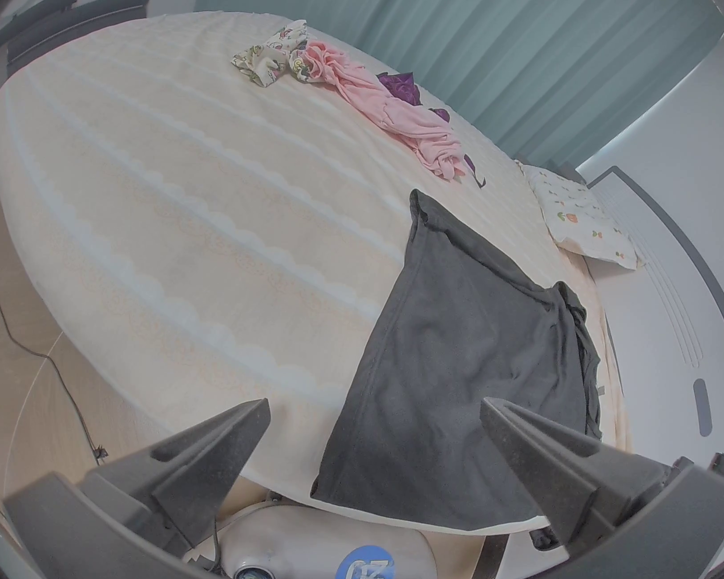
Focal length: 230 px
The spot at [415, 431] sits 6 inches from the camera.
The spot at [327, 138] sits 11 inches from the camera.
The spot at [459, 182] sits 17 inches from the camera.
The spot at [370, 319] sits 7 inches from the camera.
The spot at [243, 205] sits 7 inches from the camera.
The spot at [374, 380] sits 6 inches from the camera.
